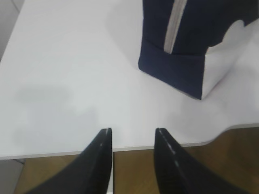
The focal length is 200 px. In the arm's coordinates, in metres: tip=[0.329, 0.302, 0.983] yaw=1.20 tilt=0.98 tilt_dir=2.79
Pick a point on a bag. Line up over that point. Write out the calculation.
Bag: at (178, 64)
Going straight down, the gripper lands at: (135, 192)
Offset right in the image ≈ 0.062 m
Offset up in the image ≈ 0.152 m
Image right, in the arm's axes = (cos(yaw), sin(yaw)) = (cos(1.20), sin(1.20)) = (0.362, 0.932)
Image up, in the arm's axes = (-sin(yaw), cos(yaw)) = (-0.932, 0.362)
Move = offset right × image right + offset up × image up = 0.062 × (0.362, 0.932) + 0.152 × (-0.932, 0.362) = (-0.119, 0.113) m
Goal = tip + move = (0.329, 0.302) + (-0.119, 0.113) = (0.210, 0.415) m
Length of the move = √((-0.119)² + 0.113²) = 0.164 m
Lined up to begin with (within 0.02 m)? 0.164 ≥ 0.02, so no
